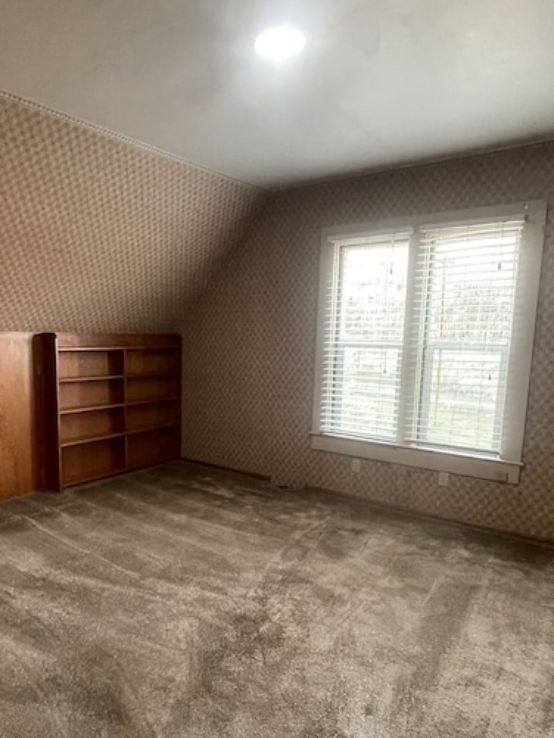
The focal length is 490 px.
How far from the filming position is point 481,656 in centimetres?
219

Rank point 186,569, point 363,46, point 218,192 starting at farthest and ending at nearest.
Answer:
point 218,192 → point 186,569 → point 363,46

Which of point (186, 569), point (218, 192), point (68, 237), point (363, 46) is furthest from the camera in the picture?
point (218, 192)

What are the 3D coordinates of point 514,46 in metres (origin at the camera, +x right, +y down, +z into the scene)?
(0.96, -1.32, 2.31)

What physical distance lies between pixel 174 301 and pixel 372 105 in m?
2.62

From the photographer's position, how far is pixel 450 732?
1734 mm

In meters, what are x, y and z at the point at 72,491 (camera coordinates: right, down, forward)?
(-1.82, 1.09, 4.11)

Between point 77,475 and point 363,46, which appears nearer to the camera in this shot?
point 363,46

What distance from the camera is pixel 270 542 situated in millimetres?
3246

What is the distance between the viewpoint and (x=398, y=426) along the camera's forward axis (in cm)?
392

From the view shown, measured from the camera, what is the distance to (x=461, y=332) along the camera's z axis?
369 centimetres

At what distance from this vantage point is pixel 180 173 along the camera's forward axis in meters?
3.57

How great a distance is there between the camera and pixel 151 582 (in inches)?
103

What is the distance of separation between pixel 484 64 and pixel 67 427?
380cm

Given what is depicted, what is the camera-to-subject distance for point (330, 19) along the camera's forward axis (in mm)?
2013

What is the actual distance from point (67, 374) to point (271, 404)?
186 centimetres

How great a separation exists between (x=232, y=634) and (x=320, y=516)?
165cm

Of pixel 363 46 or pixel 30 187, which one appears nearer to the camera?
pixel 363 46

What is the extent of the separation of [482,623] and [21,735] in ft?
6.84

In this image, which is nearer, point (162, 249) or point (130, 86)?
point (130, 86)

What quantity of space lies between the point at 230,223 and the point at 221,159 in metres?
0.87

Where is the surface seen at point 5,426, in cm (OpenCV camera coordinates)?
(-223, 48, 377)

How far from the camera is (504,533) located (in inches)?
139
